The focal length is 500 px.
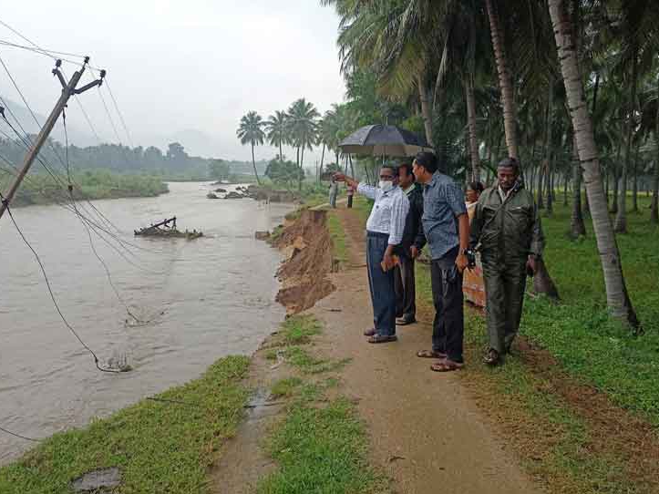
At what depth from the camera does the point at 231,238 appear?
102ft

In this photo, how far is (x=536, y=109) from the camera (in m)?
23.0

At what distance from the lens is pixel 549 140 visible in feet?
62.7

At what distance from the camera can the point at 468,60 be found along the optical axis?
36.0 ft

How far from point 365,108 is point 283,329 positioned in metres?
21.3

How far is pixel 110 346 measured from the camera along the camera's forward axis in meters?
10.7

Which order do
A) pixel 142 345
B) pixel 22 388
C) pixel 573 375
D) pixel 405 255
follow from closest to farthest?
pixel 573 375 → pixel 405 255 → pixel 22 388 → pixel 142 345

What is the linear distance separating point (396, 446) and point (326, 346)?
2.39 metres

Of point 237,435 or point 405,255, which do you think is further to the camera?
point 405,255

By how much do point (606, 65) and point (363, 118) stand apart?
11.4 m

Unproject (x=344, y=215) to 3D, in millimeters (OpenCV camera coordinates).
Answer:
(785, -1583, 25082)

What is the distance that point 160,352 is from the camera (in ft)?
32.5

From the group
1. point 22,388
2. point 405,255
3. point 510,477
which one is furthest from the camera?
point 22,388

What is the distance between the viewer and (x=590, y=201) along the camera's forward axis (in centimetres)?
612

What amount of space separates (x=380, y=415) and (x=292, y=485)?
3.65ft

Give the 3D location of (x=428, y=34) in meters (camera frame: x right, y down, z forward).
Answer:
(2.03, -4.34, 10.12)

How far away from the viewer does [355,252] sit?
13916mm

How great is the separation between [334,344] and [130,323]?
8623 mm

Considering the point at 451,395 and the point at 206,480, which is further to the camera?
the point at 451,395

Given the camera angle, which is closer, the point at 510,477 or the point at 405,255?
the point at 510,477

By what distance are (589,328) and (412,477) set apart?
13.8 ft

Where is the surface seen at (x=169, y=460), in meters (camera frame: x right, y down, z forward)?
(-1.09, 1.47, 3.45)

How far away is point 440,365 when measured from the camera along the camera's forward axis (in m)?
4.59
